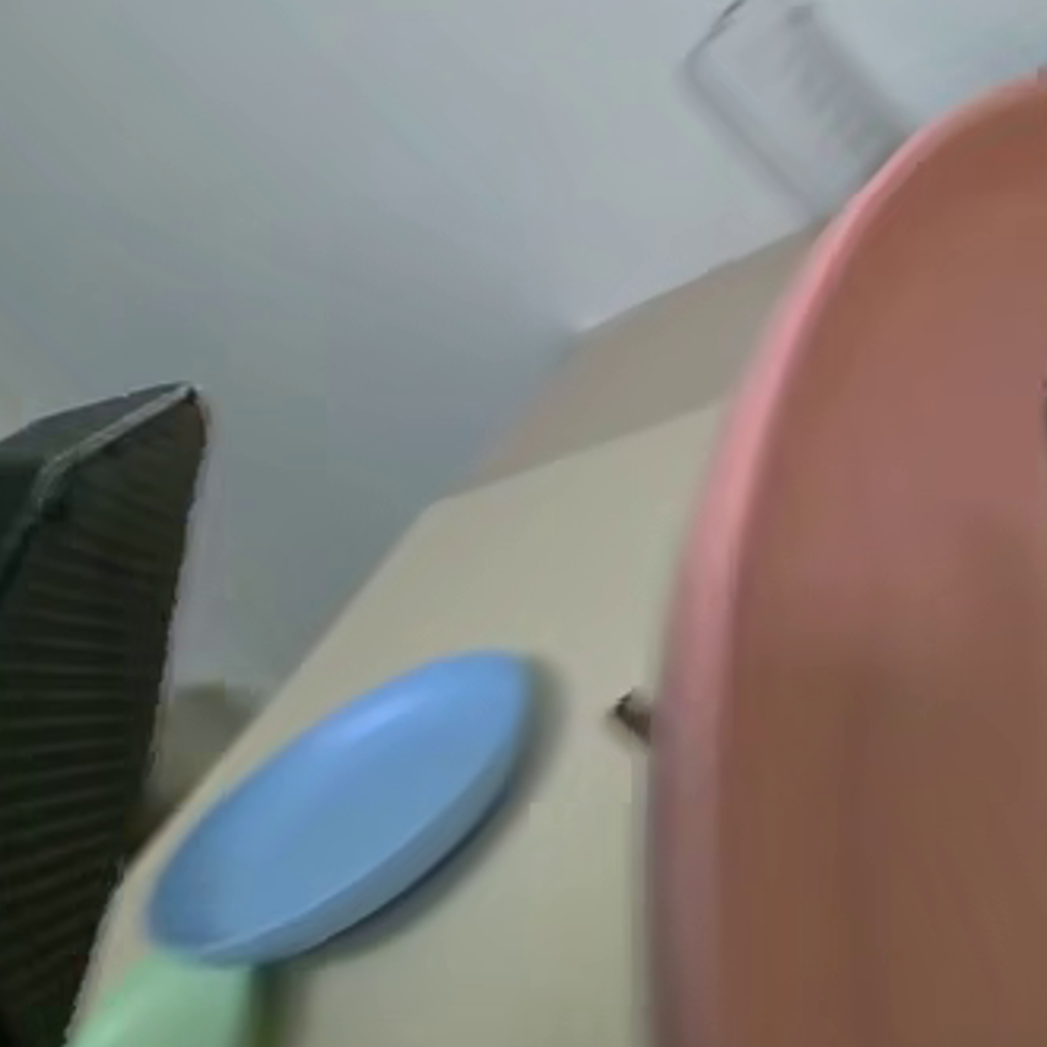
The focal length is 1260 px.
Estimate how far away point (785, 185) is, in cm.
81.4
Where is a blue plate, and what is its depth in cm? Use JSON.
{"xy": [407, 728], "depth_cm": 61.9}
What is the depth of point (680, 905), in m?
0.088
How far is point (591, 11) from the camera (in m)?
0.801
